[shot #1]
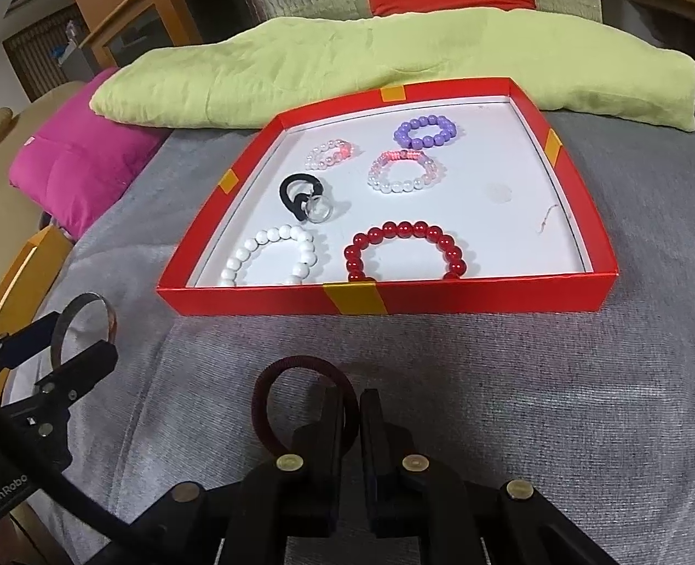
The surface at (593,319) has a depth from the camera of 13.5 cm.
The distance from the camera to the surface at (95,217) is 42.0 cm.
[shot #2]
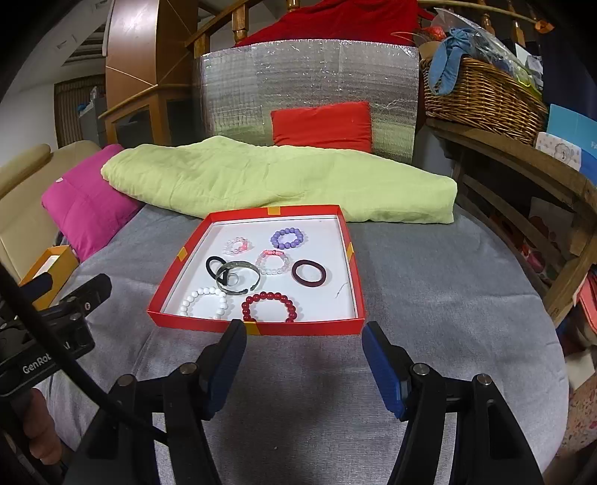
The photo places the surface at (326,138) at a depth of 79.9 cm.
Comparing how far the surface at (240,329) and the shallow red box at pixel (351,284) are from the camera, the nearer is the surface at (240,329).
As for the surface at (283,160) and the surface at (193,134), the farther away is the surface at (193,134).
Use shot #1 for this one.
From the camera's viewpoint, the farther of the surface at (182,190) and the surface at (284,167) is the surface at (182,190).
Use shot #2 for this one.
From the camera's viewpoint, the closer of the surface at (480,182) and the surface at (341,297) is the surface at (341,297).
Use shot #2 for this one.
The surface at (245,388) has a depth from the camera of 19.7 cm.
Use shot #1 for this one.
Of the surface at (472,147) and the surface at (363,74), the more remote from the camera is the surface at (363,74).
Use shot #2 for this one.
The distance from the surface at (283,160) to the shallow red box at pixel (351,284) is 35.9 cm.
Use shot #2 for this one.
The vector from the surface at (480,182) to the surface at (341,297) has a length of 92.1 cm.
